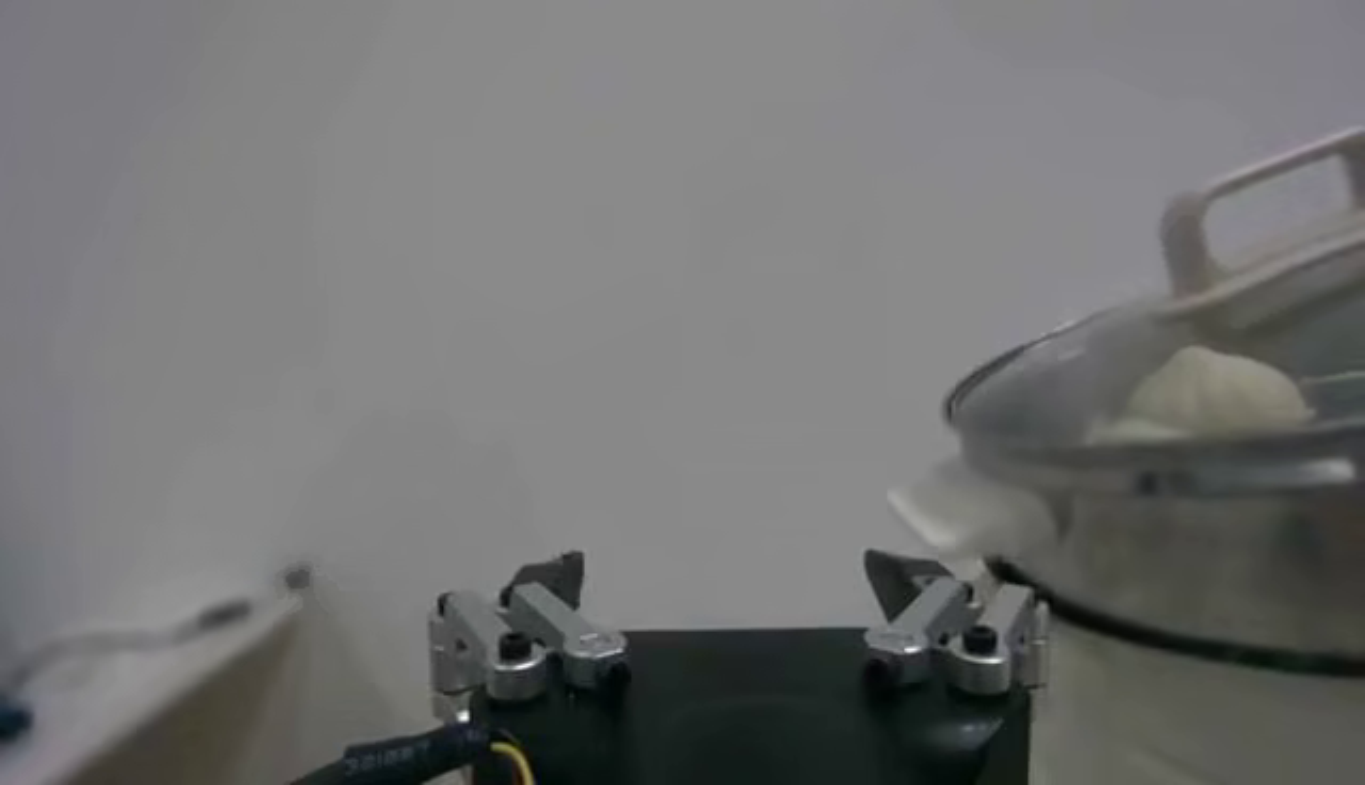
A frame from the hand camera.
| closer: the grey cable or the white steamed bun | the white steamed bun |
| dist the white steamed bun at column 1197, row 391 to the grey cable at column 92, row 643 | 79.5 centimetres |
